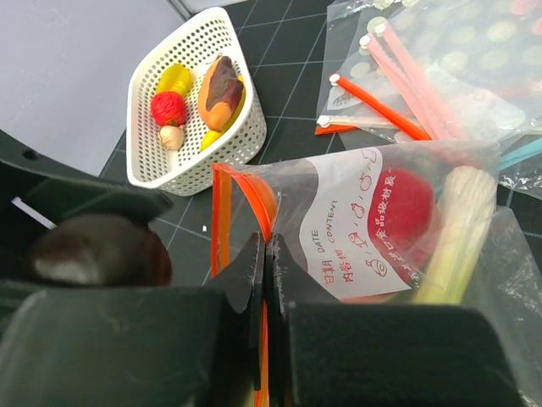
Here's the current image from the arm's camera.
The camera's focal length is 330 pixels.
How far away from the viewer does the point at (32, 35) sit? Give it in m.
Its depth is about 0.637 m.
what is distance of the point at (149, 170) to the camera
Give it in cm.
About 54.7 cm.
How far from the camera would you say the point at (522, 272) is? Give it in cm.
Looks like 28.2 cm.
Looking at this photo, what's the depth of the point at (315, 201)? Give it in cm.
17.1 cm from the camera.
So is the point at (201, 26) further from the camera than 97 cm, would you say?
no
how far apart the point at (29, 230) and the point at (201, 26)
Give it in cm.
Roughly 55.7 cm.
